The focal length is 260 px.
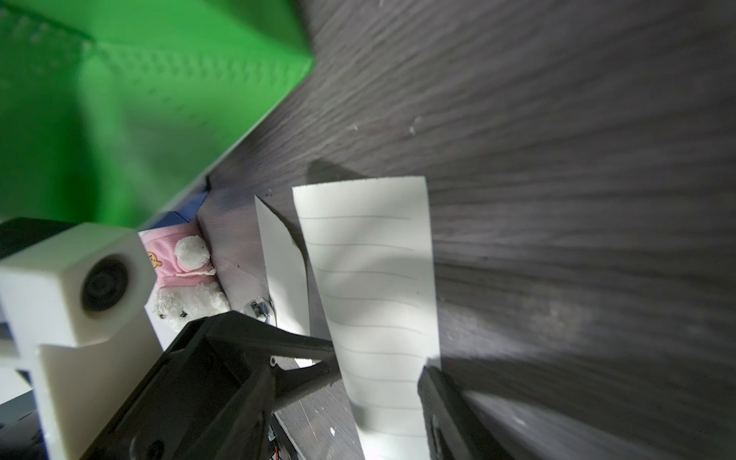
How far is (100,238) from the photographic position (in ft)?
0.294

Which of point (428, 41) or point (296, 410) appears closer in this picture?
point (428, 41)

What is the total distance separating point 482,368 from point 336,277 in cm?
6.0

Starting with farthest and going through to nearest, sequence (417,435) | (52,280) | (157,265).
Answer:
(157,265) → (417,435) → (52,280)

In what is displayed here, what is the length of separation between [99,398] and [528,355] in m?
0.151

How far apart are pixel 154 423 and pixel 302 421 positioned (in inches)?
8.87

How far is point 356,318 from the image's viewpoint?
4.33 inches

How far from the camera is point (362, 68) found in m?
0.073

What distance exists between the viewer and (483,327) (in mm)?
72

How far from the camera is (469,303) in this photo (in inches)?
2.88

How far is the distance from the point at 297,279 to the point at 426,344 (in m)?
0.101

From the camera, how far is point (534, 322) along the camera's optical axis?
0.061 metres

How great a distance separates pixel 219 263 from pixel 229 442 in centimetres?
40.8

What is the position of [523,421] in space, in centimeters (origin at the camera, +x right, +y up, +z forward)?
(4.6, -4.9, 7.1)

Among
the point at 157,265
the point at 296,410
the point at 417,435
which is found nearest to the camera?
the point at 417,435

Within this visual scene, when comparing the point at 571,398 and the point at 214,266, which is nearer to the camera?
the point at 571,398

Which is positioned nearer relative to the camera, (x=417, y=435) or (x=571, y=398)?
(x=571, y=398)

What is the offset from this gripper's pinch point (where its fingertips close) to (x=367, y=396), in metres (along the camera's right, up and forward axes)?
(0.005, -0.022, 0.027)

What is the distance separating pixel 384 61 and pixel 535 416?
3.76 inches

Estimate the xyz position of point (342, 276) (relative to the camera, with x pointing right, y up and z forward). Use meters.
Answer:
(-0.005, -0.017, 0.108)

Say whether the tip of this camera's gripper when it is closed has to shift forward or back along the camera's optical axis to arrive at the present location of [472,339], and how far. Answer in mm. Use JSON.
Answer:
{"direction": "back", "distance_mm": 19}

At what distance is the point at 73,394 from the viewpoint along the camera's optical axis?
91 mm

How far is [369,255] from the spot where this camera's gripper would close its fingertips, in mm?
43

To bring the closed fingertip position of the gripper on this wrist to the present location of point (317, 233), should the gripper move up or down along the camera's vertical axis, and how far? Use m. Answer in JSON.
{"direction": "up", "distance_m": 0.050}

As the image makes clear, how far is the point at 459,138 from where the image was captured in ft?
0.198

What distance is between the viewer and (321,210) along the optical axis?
0.101 m

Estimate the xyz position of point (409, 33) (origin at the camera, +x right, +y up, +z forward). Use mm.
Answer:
(13, 44, 61)
